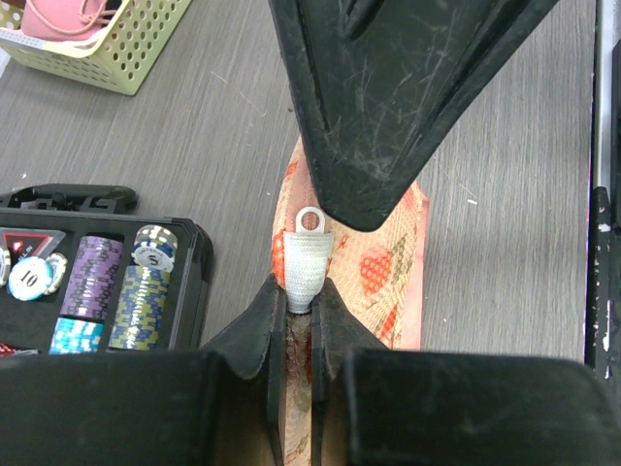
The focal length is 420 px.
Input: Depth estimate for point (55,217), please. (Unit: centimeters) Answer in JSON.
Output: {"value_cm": 38.9}
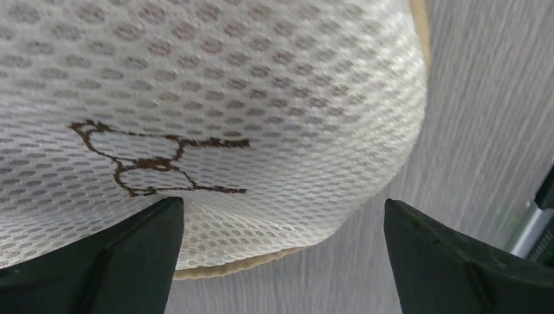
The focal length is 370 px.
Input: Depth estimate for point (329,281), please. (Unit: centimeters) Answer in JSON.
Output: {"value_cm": 22.8}
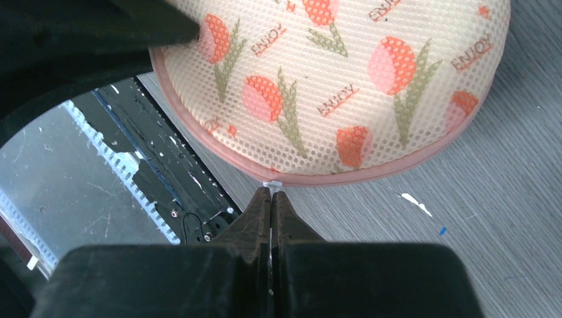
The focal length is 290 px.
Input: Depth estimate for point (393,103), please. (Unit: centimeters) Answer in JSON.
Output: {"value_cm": 13.3}
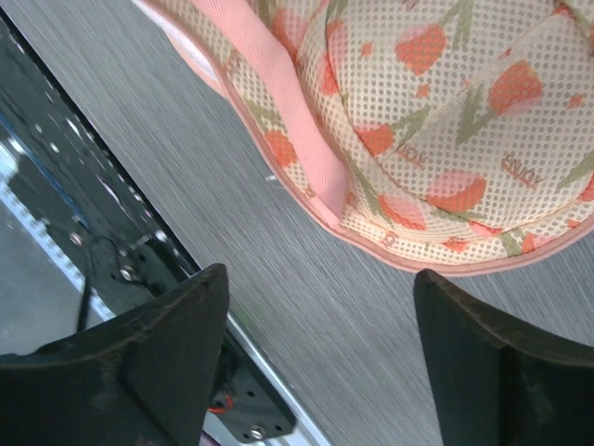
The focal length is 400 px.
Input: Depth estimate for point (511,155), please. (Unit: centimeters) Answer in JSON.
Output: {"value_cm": 17.0}
